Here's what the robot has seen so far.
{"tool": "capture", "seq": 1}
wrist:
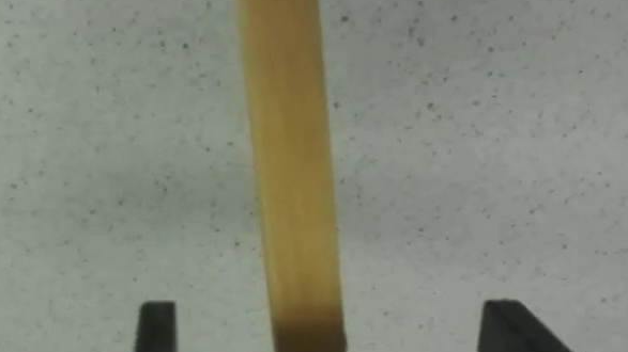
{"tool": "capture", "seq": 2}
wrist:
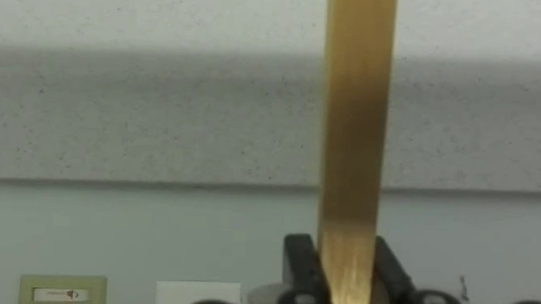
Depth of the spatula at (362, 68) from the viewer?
Approximately 5.0 inches
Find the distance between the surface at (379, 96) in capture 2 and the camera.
Approximately 5.1 inches
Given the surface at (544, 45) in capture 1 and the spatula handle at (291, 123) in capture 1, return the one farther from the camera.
The surface at (544, 45) in capture 1
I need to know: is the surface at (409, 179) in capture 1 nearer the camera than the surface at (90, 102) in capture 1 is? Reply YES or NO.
NO
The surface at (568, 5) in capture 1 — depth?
Approximately 11.6 inches
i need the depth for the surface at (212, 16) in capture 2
Approximately 17.2 inches
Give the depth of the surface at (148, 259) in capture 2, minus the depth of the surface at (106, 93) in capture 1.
8.4 inches
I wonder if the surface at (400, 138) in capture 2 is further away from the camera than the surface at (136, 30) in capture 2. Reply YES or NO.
YES
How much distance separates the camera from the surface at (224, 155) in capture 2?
Approximately 20.2 inches
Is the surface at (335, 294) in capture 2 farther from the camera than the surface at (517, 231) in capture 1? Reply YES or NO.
NO
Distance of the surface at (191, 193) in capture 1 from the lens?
Approximately 12.2 inches
